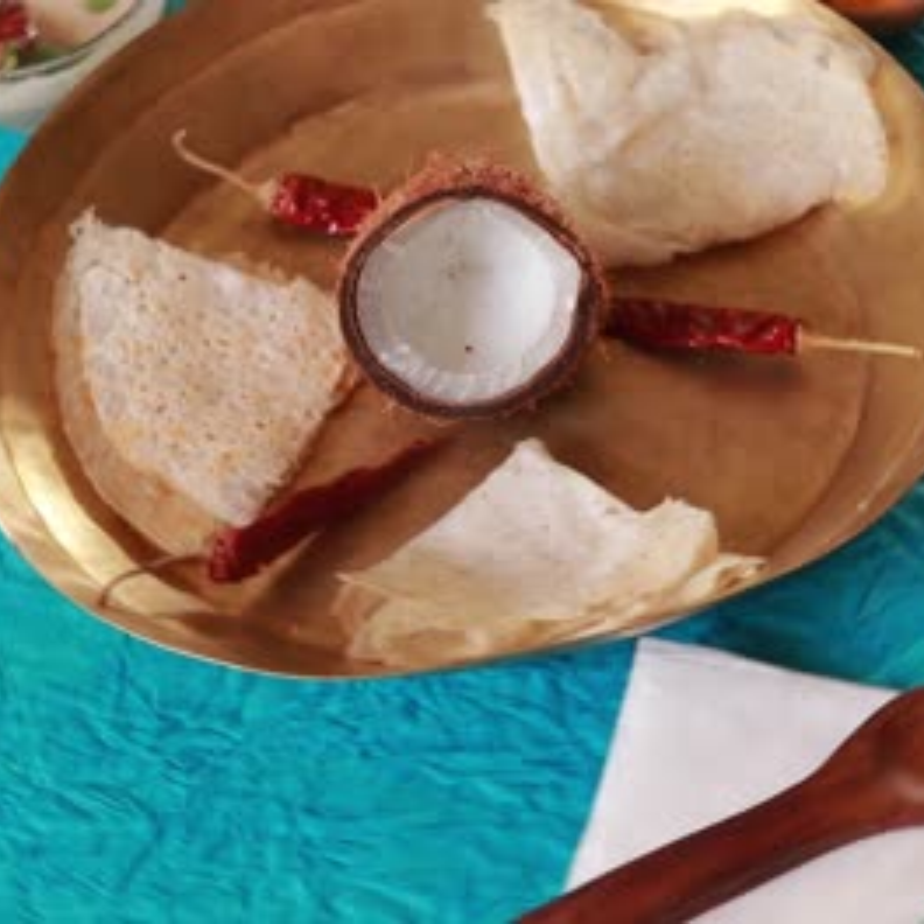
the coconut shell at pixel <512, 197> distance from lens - 94.8 cm
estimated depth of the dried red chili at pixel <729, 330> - 95.3 cm
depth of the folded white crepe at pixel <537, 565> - 91.1 cm
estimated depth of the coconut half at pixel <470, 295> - 96.4 cm
